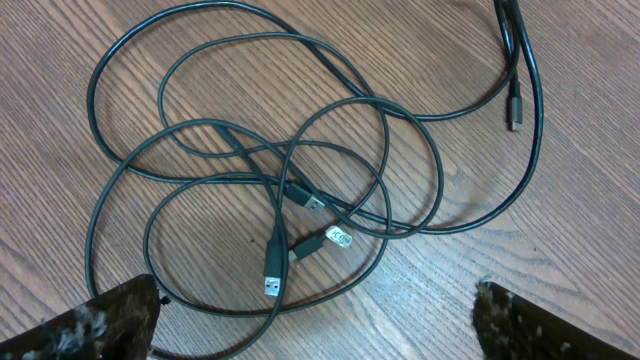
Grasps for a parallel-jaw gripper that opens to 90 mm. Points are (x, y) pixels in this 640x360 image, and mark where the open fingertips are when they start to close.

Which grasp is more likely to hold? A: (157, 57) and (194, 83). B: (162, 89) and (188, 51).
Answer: A

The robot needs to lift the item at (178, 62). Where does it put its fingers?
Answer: [[160, 64], [189, 80]]

